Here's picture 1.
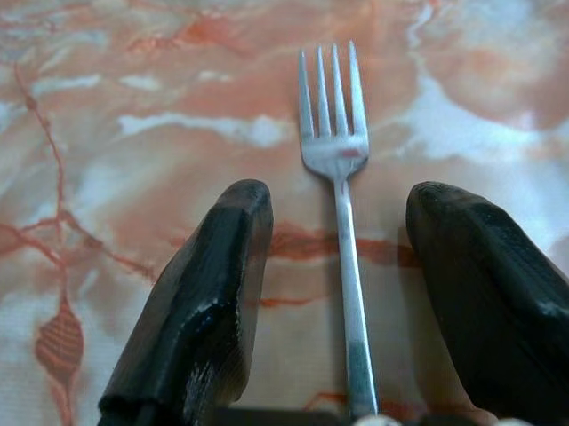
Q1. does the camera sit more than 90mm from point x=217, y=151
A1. Yep

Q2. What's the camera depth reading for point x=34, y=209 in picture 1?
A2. 135mm

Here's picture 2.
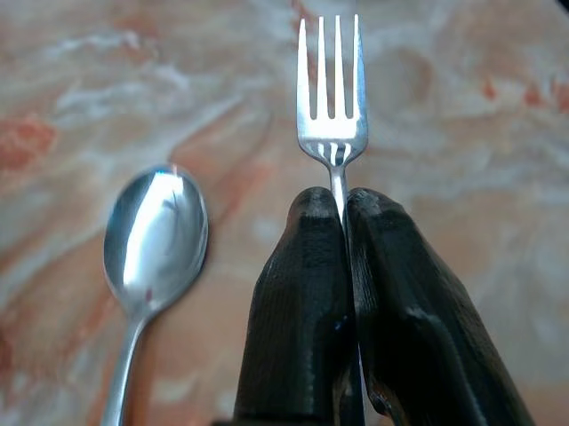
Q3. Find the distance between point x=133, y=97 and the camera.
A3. 211mm

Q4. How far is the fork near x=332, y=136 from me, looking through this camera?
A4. 130mm

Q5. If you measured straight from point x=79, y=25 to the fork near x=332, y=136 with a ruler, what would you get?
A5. 252mm

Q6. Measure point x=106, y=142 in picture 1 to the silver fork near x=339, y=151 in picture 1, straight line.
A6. 99mm

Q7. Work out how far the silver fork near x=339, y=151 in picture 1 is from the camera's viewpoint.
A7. 122mm

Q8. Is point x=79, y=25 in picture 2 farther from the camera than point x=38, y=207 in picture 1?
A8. Yep

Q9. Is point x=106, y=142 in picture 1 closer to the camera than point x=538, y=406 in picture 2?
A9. Nope

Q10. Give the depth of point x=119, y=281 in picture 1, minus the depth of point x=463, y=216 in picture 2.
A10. -40mm

